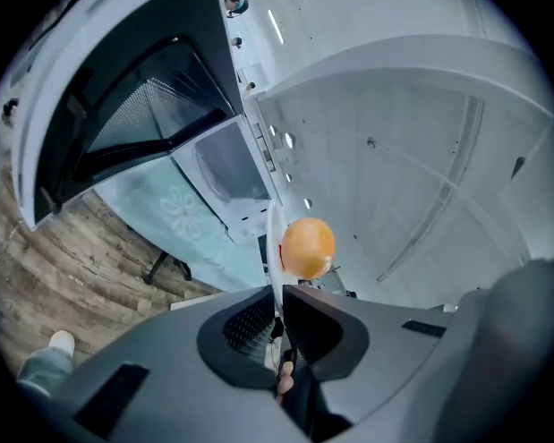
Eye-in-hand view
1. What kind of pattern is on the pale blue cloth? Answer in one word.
Floral
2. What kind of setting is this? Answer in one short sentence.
It is an indoor room with a wood-look floor and a microwave with its door open.
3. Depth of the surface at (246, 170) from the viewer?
approx. 42.5 cm
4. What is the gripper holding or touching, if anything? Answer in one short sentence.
The gripper seems to be holding a thin white object, with a round orange thing right by it.
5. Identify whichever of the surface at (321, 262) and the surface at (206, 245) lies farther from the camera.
the surface at (206, 245)
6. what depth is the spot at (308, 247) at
approx. 13.2 cm
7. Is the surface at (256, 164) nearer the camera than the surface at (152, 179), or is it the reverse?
the surface at (152, 179)
